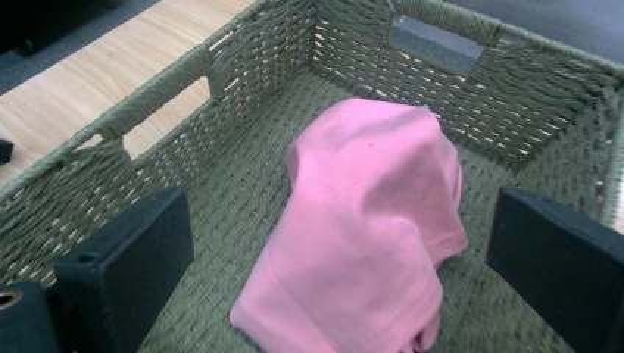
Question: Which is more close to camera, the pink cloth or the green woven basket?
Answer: the pink cloth

